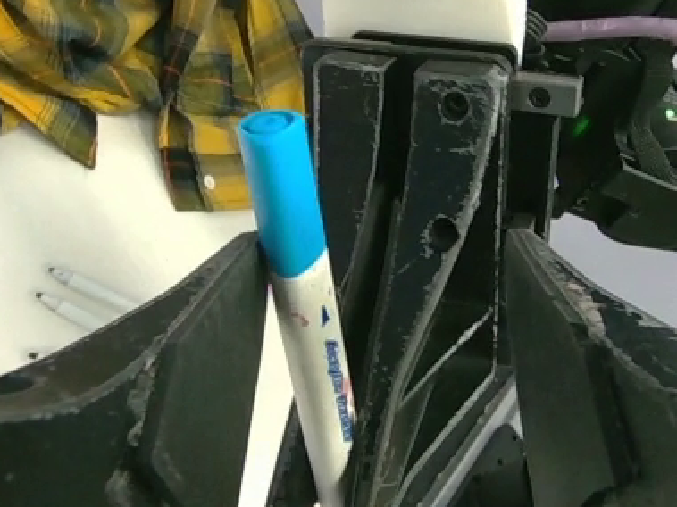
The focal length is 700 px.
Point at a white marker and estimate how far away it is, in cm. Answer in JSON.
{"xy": [59, 306], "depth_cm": 42.4}
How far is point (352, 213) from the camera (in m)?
0.182
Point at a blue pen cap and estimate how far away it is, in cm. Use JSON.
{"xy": [270, 136], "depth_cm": 12.1}
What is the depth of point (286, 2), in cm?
69.2
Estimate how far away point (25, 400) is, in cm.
6.6
